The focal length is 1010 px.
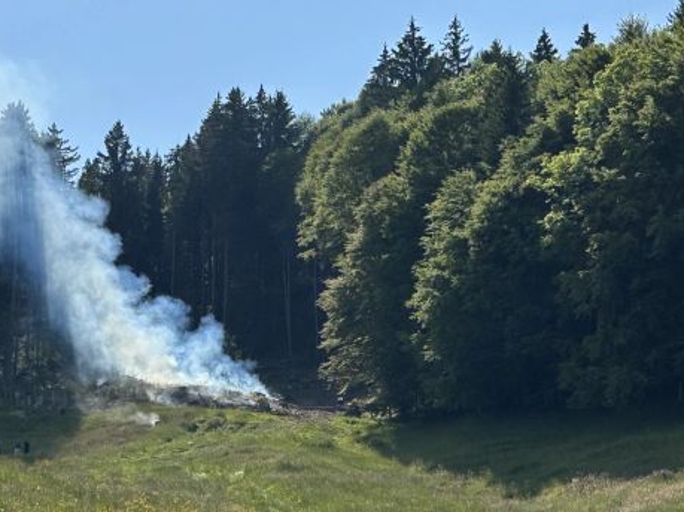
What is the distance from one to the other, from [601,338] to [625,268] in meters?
3.88

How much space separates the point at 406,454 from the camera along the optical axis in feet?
190

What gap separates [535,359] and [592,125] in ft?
46.8

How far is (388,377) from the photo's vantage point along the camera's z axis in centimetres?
6939

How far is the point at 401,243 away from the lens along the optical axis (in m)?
74.6

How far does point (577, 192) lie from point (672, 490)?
23.2 meters

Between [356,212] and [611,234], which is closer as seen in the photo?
[611,234]

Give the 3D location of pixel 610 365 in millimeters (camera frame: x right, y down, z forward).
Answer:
(13855, 5744, 54773)

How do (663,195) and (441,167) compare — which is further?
(441,167)

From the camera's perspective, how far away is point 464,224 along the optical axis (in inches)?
2625

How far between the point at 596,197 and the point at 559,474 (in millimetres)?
16844

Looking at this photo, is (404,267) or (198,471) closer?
(198,471)

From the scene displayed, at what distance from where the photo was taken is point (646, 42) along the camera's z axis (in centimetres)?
6576

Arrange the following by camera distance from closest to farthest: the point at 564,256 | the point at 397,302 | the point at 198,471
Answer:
the point at 198,471 → the point at 564,256 → the point at 397,302

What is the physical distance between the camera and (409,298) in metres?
72.5

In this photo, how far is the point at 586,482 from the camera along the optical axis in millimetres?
44430

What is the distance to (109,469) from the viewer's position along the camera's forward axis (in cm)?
5227

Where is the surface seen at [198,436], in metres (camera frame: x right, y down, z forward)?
(-8.79, 11.17, 61.36)

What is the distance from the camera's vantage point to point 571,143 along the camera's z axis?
66.3 m

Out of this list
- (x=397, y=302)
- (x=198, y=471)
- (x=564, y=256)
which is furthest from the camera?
(x=397, y=302)

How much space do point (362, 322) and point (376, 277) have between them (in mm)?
3362

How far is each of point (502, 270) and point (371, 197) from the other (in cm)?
1857

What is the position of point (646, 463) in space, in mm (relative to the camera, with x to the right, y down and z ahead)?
(13232, 9164, 46241)
